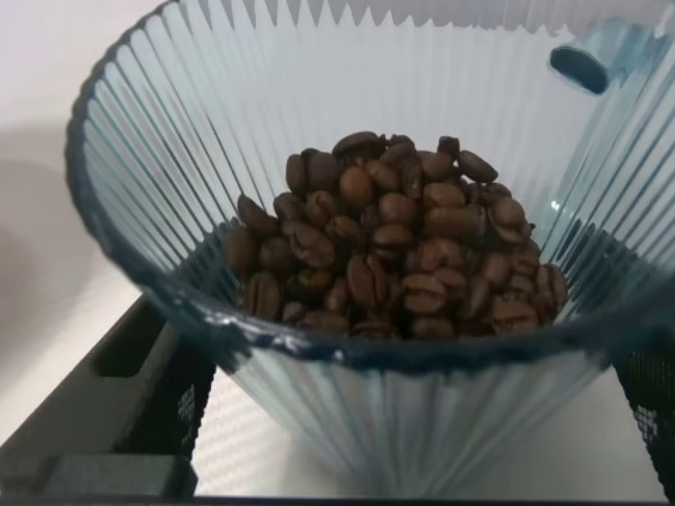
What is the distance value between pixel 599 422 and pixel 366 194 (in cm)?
10.2

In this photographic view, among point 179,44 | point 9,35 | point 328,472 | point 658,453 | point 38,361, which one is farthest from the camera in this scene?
point 9,35

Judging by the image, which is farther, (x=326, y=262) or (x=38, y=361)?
(x=38, y=361)

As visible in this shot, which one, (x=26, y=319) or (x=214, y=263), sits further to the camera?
(x=26, y=319)

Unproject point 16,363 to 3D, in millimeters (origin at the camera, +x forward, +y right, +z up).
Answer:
(163, -108, -38)

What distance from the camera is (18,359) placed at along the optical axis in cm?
16.4

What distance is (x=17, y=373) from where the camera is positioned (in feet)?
0.526

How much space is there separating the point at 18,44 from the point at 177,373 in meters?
0.320

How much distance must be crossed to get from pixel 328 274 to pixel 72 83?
25.0 centimetres

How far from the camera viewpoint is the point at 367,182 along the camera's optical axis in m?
0.110

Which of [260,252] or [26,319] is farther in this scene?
[26,319]

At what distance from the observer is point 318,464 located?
0.133 m

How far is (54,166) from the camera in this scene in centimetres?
22.9

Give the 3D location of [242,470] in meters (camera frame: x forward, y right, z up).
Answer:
(0.134, -0.027, -0.063)

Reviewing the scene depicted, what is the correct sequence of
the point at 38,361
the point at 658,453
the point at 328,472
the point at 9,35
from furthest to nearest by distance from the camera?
the point at 9,35
the point at 38,361
the point at 328,472
the point at 658,453

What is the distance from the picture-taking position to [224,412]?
5.73 inches

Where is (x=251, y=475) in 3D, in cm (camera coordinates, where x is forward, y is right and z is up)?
(13.3, -2.5, -6.4)

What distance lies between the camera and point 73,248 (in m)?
0.195

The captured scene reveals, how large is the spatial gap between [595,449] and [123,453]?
0.127m

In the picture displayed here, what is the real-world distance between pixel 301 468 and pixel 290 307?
0.193ft

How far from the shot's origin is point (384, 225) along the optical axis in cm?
10.4

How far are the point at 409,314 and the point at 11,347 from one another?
148 millimetres

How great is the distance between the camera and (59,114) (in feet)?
0.840
